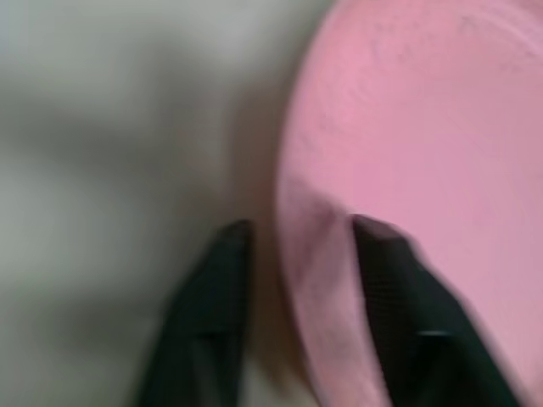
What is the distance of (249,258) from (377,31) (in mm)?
88

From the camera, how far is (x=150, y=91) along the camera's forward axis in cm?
9.8

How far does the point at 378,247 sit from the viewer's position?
7.8cm

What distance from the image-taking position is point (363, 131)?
110mm

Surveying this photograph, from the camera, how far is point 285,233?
8.9cm

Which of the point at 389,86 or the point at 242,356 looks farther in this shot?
the point at 389,86

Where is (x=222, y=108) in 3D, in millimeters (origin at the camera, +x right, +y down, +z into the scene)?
(-15, -30, 107)

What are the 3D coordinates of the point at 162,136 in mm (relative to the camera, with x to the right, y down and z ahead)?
(-31, -20, 98)

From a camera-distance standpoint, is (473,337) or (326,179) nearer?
(473,337)

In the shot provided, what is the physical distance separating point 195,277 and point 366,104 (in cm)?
8.0

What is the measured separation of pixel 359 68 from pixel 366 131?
0.021m

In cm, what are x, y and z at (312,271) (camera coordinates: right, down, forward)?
(1.2, 1.8, 8.9)

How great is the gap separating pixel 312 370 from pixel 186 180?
0.200 ft

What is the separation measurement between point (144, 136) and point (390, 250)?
0.073 metres

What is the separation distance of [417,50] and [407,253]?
3.32 inches

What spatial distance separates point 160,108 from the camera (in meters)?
0.099

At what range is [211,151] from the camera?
0.103 m

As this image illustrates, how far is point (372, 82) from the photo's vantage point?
0.112 m

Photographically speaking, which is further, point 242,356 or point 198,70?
point 198,70

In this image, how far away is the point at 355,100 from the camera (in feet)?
0.357

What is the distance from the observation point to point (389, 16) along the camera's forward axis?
112 mm
